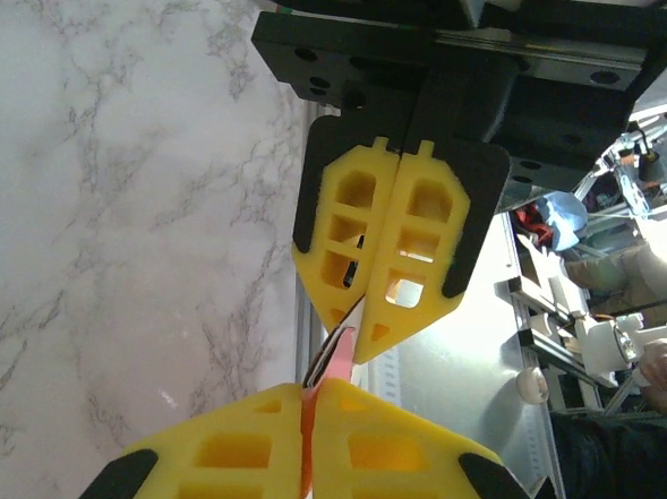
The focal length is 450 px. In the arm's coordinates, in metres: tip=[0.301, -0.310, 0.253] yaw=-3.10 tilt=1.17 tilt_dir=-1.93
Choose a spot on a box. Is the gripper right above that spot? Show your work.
Box: pixel (339, 350)
Where the gripper would land: (23, 461)
Error right in the image ≈ 0.011 m
Error up in the image ≈ 0.015 m
Image right, in the arm's axes = (cos(yaw), sin(yaw)) = (cos(-3.10), sin(-3.10)) = (-0.999, -0.042)
Image up, in the arm's axes = (-sin(yaw), cos(yaw)) = (0.042, -0.999)
Move = error right * image right + error up * image up = 0.011 * (-0.999, -0.042) + 0.015 * (0.042, -0.999) = (-0.010, -0.015) m
New position = tip + move = (0.301, -0.310) + (-0.010, -0.015) = (0.291, -0.325) m
Length of the move = sqrt((-0.010)^2 + (-0.015)^2) = 0.018 m
Lined up (within 0.02 m)? 0.018 < 0.02, so yes
